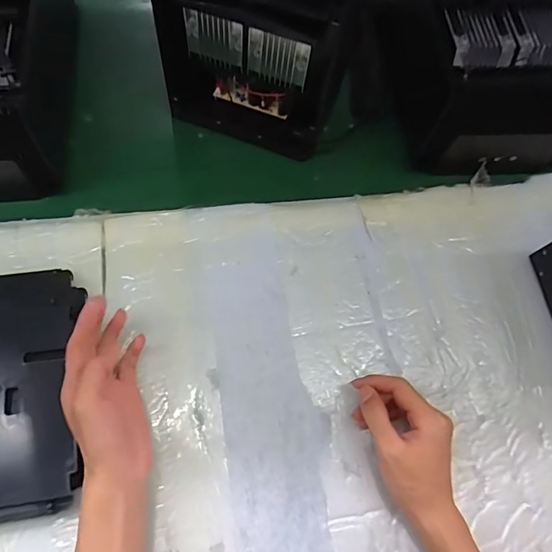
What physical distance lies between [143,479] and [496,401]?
1.104 ft

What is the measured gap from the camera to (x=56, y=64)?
0.502 metres

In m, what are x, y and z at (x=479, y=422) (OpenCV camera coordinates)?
(0.192, 0.138, 0.454)

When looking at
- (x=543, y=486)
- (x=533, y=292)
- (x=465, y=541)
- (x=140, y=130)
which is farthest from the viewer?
(x=140, y=130)

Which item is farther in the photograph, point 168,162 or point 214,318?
point 168,162

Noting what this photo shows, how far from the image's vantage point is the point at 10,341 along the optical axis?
15.63 inches

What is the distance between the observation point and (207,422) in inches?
16.87

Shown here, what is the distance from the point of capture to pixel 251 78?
49.7 cm

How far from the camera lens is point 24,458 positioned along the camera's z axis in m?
0.372

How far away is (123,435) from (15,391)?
11.1cm

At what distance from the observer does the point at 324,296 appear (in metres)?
0.484

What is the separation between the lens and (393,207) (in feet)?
1.730

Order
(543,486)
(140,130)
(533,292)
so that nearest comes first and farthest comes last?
(543,486) → (533,292) → (140,130)

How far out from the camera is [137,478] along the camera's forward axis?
35.8 cm

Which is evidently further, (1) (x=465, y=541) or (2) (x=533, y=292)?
(2) (x=533, y=292)

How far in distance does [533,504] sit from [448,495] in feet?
0.344

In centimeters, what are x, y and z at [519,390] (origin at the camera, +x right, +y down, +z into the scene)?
(23.7, 11.1, 46.9)

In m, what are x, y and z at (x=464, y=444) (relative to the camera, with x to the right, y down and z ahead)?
(0.175, 0.157, 0.447)

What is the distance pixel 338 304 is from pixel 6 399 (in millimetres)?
324

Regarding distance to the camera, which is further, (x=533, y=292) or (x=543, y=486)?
(x=533, y=292)

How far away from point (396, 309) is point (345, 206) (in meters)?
0.128

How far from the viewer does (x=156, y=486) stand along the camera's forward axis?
40.5 centimetres

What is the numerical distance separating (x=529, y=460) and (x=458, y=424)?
0.068 m
